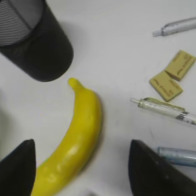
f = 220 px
* **gripper nearer the pen holder @ (x=30, y=42) vs the banana @ (x=76, y=140):** banana
